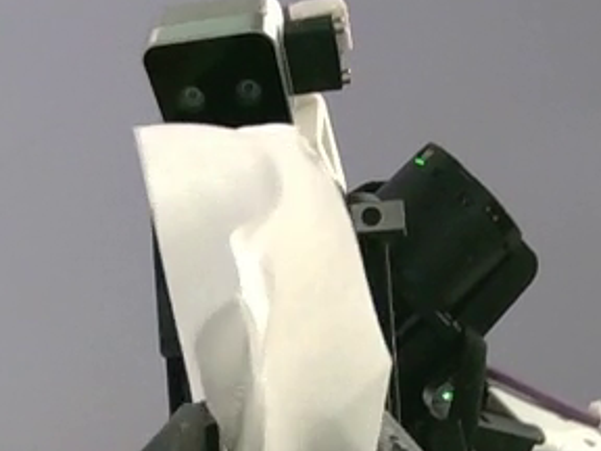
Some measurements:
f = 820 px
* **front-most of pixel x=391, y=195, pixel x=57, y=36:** pixel x=391, y=195
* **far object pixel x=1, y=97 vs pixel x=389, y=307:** pixel x=1, y=97
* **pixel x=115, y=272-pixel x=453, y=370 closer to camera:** pixel x=453, y=370
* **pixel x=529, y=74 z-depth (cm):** 71.7
